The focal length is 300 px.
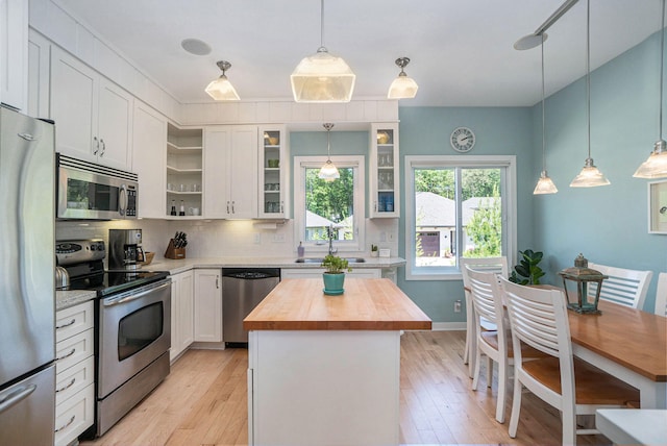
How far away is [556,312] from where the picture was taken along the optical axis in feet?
4.98

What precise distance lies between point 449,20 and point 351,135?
1847mm

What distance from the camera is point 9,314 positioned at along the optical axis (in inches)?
48.1

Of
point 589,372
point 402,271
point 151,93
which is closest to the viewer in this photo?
point 589,372

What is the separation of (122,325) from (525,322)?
2556 millimetres

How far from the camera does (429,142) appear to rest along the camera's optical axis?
3883mm

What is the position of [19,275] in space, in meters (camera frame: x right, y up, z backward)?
(-1.31, -0.22, -1.26)

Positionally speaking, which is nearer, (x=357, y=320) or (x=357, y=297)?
(x=357, y=320)

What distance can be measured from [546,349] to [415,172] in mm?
2710

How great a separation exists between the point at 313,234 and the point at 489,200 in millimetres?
2352

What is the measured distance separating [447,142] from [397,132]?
806 mm

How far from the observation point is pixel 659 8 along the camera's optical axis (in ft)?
6.98

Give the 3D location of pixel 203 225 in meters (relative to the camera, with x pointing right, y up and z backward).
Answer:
(-1.65, -0.03, -3.84)

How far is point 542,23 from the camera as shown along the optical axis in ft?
7.41

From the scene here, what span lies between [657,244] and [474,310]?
151 cm

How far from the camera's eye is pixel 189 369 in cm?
283

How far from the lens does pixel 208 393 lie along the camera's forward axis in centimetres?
241

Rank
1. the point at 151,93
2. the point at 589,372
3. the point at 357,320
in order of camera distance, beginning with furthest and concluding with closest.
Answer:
the point at 151,93 → the point at 589,372 → the point at 357,320

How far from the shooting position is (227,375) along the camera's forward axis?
2701mm

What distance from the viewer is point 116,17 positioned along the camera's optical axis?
85.5 inches

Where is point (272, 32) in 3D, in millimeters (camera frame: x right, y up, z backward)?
(-471, 1470, -2336)

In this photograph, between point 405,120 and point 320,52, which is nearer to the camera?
point 320,52

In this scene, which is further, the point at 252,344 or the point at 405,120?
the point at 405,120
